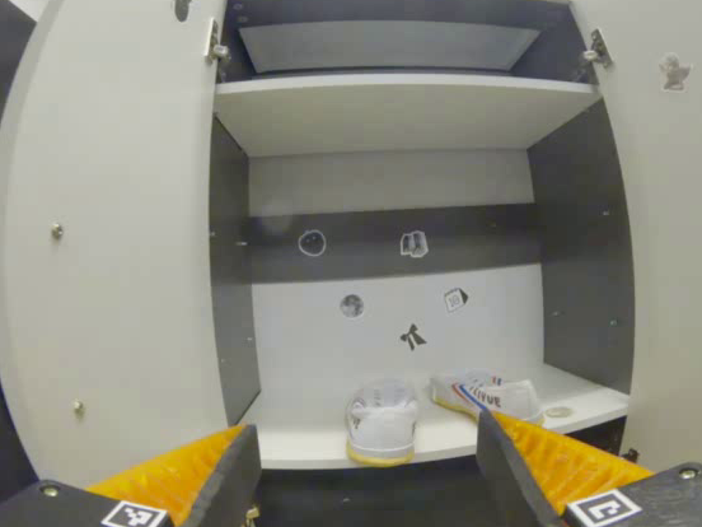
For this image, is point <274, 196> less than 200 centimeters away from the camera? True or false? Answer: True.
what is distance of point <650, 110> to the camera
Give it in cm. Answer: 35.0 centimeters.
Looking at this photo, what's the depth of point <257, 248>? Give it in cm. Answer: 74.0 centimeters.
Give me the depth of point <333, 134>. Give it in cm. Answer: 63.7 centimeters.
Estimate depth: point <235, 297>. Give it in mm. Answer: 620 millimeters.
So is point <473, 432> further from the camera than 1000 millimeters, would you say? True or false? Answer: False.
